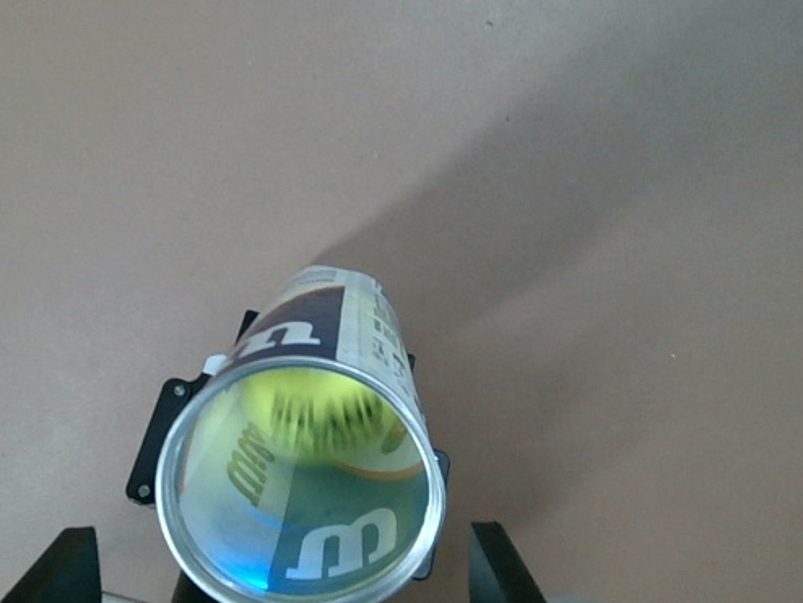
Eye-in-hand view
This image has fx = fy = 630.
How far to go forward till I'm level with the yellow tennis ball at pixel column 306, row 418? In m, please. Roughly is fine. -> 0.06 metres
up or down in the cam view to aim at the yellow tennis ball at pixel column 306, row 418 -> up
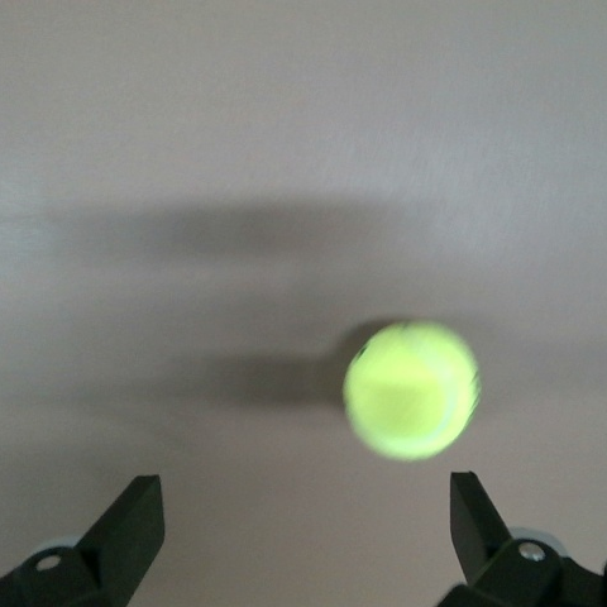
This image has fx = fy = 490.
How far to go forward till I'm level with the ball at pixel column 412, row 390? In m, please. Roughly is fine. -> 0.07 metres
up or down in the cam view to aim at the ball at pixel column 412, row 390 -> up
